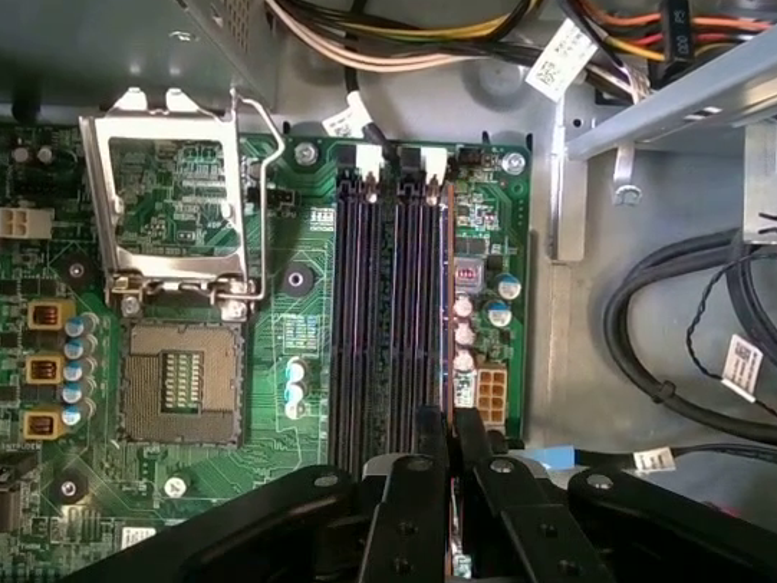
What is the distance between the camera and the ram?
A. 32 cm B. 55 cm C. 19 cm D. 11 cm
C
In the real world, how wide is the CPU socket?
A. 2 cm B. 8 cm C. 4 cm D. 1 cm
C
Please estimate how far the ram @ x=450, y=315 lies from the CPU socket @ x=180, y=388.
A. 19 cm B. 10 cm
B
